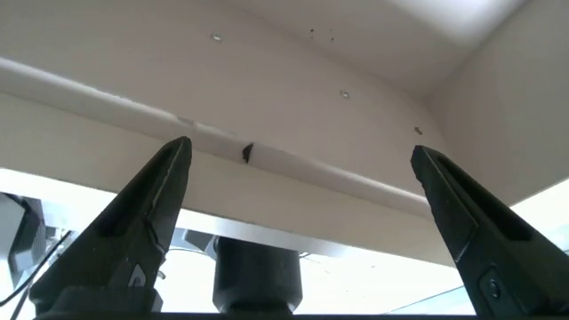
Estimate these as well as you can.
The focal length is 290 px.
Query: What depth would a depth sensor at the camera report for the surface at (58, 57) in centimetres?
Result: about 12.5 cm
Query: What depth would a depth sensor at the camera report for the surface at (100, 264) in centimetres?
Result: about 6.8 cm
Query: What depth would a depth sensor at the camera report for the surface at (514, 28) in centimetres?
Result: about 21.9 cm
Query: What depth would a depth sensor at the camera report for the surface at (268, 182) in centimetres?
Result: about 15.3 cm
Query: What depth would a depth sensor at the camera report for the surface at (244, 207) in centimetres?
Result: about 13.7 cm
Query: What depth would a depth sensor at the camera report for the surface at (97, 171) in centimetres?
Result: about 11.7 cm
